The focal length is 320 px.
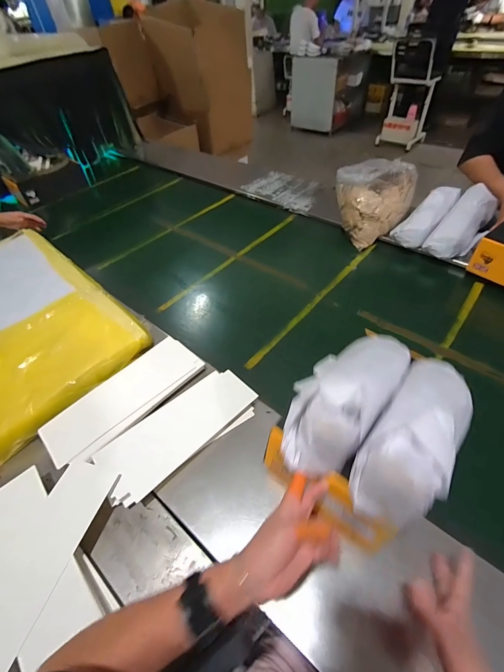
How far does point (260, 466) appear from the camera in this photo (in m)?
0.610

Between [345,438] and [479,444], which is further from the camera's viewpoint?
[479,444]

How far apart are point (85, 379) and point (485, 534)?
0.929m

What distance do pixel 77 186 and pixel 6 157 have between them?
309 millimetres

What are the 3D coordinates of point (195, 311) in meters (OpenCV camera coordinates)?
(-0.181, -0.077, 1.013)

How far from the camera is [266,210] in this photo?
138.3cm

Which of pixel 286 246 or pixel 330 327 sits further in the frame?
pixel 286 246

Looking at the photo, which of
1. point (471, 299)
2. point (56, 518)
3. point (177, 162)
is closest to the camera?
point (56, 518)

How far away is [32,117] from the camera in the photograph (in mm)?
1571

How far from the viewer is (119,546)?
0.552 meters

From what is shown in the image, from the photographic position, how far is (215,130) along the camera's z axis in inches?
95.29

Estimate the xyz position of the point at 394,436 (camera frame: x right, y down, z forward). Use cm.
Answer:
(16.9, 11.9, 37.8)

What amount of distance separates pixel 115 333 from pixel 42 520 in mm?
394

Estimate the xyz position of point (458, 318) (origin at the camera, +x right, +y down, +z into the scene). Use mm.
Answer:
(576, -49, 887)

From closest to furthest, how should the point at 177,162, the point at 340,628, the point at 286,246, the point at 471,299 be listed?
the point at 340,628 → the point at 471,299 → the point at 286,246 → the point at 177,162

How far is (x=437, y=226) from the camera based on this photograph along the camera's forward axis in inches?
41.48

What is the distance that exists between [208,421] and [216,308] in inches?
17.79

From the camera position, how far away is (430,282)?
1.100 meters

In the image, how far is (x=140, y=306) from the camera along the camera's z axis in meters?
1.205

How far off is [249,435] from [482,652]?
46.6cm

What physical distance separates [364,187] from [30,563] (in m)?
1.253

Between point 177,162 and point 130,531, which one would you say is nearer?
point 130,531

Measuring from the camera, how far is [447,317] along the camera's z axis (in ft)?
3.498
